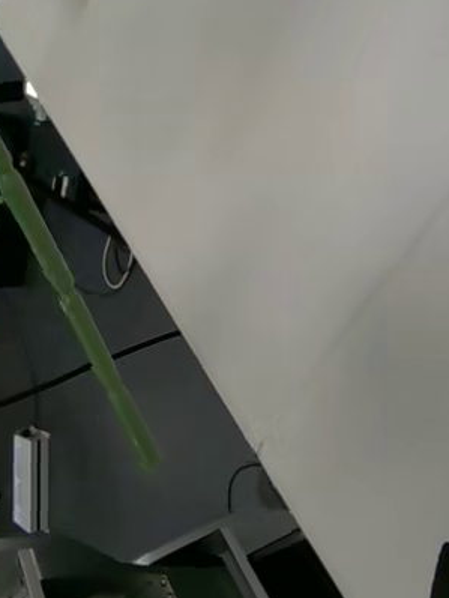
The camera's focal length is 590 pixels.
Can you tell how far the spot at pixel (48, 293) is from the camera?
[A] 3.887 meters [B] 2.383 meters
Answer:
[B] 2.383 meters
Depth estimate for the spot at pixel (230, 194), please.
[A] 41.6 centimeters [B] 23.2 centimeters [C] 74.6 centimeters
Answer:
[A] 41.6 centimeters
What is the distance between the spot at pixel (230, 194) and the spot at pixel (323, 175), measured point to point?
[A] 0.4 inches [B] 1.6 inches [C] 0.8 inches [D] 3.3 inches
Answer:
[D] 3.3 inches
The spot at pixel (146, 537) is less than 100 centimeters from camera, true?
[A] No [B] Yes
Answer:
[A] No
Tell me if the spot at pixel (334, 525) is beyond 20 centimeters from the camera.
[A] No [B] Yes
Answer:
[B] Yes
